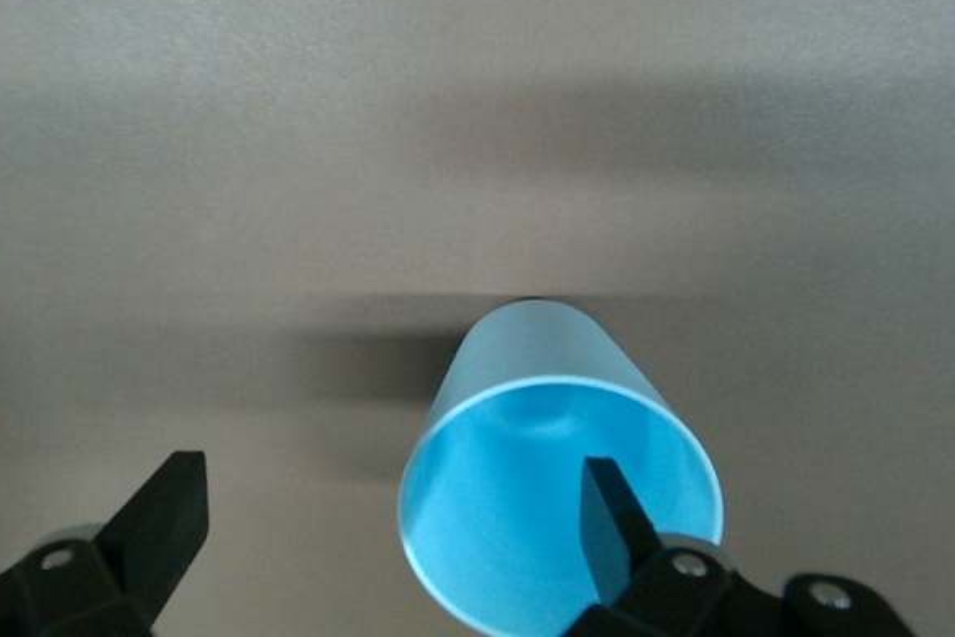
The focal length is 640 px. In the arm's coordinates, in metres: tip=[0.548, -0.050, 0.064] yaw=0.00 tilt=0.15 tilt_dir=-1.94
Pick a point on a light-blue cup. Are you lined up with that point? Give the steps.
Light-blue cup: at (507, 539)
Going straight down, the gripper lands at: (395, 490)
Offset right in the image ≈ 0.030 m
Offset up in the image ≈ -0.026 m
Image right, in the arm's axes = (cos(yaw), sin(yaw)) = (cos(0.00), sin(0.00)) = (1.000, 0.000)
Image up, in the arm's axes = (-sin(yaw), cos(yaw)) = (0.000, 1.000)
Move = offset right * image right + offset up * image up = 0.030 * (1.000, 0.000) + (-0.026) * (0.000, 1.000) = (0.030, -0.026) m
Goal = tip + move = (0.548, -0.050) + (0.030, -0.026) = (0.578, -0.076) m
Length of the move = sqrt(0.030^2 + (-0.026)^2) = 0.040 m
Lined up (within 0.02 m)? 0.040 >= 0.02, so no
